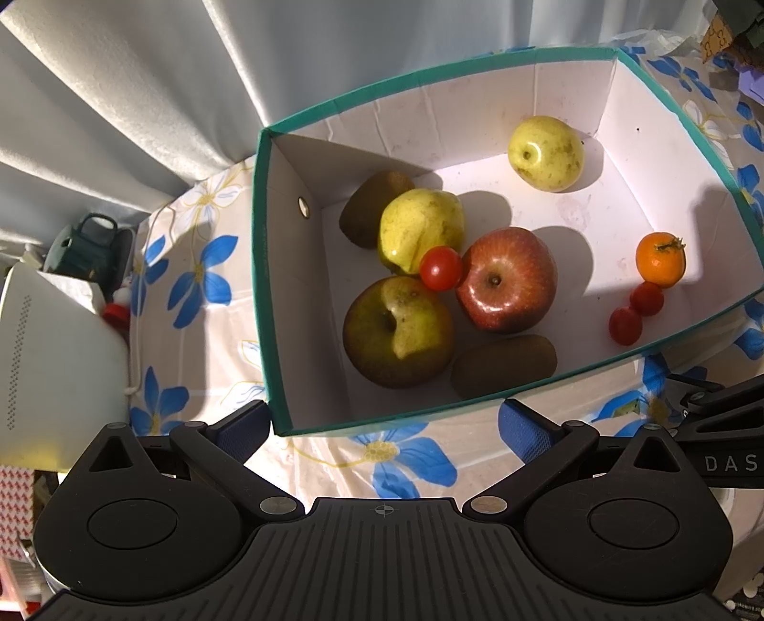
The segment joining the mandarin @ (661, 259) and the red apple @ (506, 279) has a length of 4.9 in.
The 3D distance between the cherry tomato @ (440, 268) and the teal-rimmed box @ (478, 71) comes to 5.8 in.
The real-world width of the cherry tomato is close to 1.1 in.
